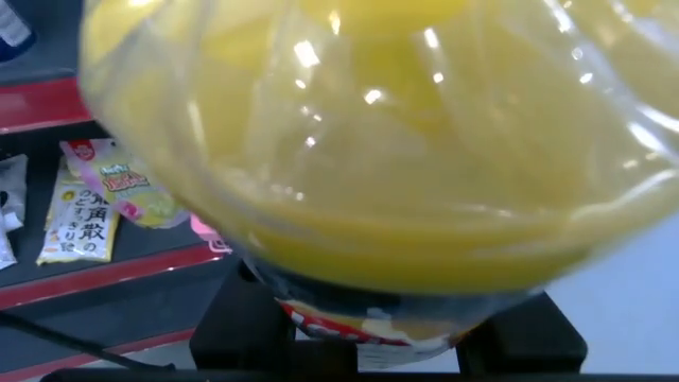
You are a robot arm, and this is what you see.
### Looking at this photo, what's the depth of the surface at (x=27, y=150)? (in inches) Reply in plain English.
Looking through the camera, the surface at (x=27, y=150) is about 29.6 in away.

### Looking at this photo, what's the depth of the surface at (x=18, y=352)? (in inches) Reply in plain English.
Looking through the camera, the surface at (x=18, y=352) is about 38.0 in away.

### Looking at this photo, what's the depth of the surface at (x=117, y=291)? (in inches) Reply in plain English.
Looking through the camera, the surface at (x=117, y=291) is about 40.4 in away.

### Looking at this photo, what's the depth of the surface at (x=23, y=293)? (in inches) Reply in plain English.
Looking through the camera, the surface at (x=23, y=293) is about 25.9 in away.

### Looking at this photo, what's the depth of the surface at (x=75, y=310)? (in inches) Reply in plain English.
Looking through the camera, the surface at (x=75, y=310) is about 39.7 in away.

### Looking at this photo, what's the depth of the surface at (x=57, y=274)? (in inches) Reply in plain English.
Looking through the camera, the surface at (x=57, y=274) is about 25.8 in away.

